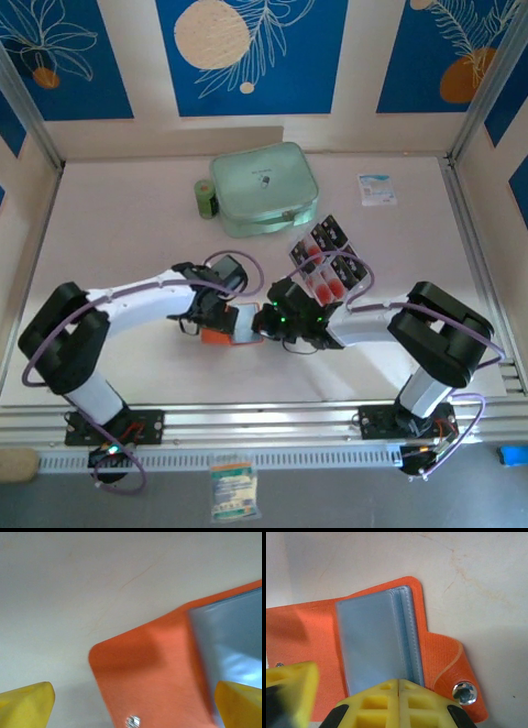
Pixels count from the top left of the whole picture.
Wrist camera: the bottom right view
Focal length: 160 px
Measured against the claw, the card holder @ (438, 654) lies right.
